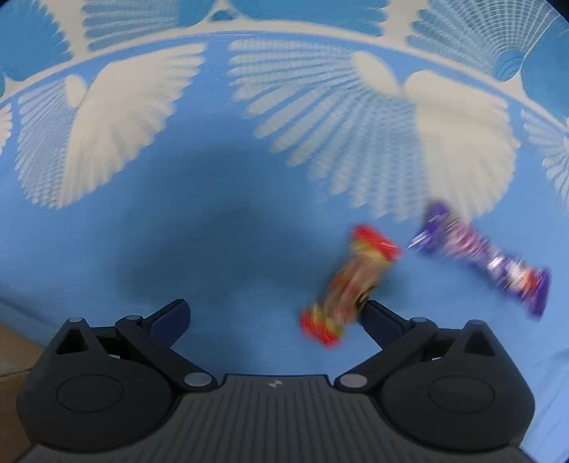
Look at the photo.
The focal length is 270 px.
Prompt: depth from camera for the blue patterned sheet at column 221, row 249
Answer in centimeters. Digits only.
Response: 15

Prompt: depth from camera for the purple snack packet at column 480, row 256
Answer in centimeters. Digits only.
Response: 12

Prompt: depth from camera for point column 409, row 235
Answer in centimeters. Digits only.
Response: 15

Prompt: depth from camera for the red-and-yellow snack packet at column 347, row 285
Answer in centimeters. Digits only.
Response: 14

Prompt: depth from camera for point column 479, row 323
Answer in centimeters. Digits only.
Response: 8

Prompt: depth from camera for point column 393, row 32
Answer in centimeters. Digits only.
Response: 16

Prompt: distance from camera to point column 323, row 250 (centimeters)? Digits only.
Response: 15

